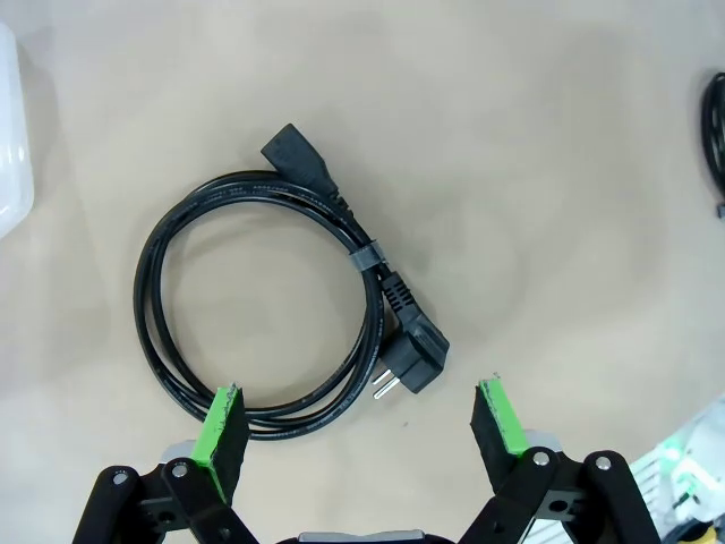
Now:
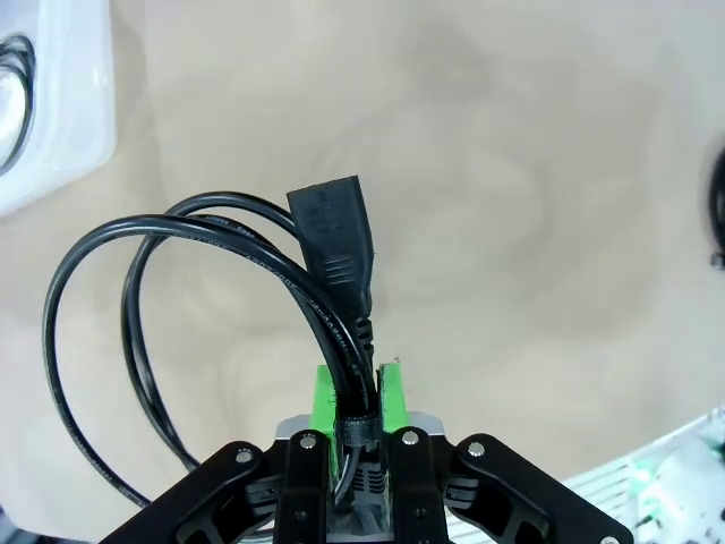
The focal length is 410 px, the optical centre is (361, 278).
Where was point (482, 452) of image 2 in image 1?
on the gripper
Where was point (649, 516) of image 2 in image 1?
[686, 493]
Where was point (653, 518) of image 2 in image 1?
[689, 495]
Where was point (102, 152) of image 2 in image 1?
[22, 207]
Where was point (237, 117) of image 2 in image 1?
[155, 142]
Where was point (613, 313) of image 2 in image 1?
[622, 293]
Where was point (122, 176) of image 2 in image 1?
[46, 230]
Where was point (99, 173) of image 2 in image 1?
[23, 232]
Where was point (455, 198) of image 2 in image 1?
[420, 192]
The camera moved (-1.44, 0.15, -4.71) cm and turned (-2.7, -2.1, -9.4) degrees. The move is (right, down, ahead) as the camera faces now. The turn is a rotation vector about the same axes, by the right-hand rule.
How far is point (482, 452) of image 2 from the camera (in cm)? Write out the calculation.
In image 1: it moves with the camera, so can't triangulate
Depth ≈ 9.7 cm
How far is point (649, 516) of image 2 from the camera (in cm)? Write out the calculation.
In image 1: (686, 493)
Lens distortion: too large to triangulate
Depth ≈ 46.6 cm
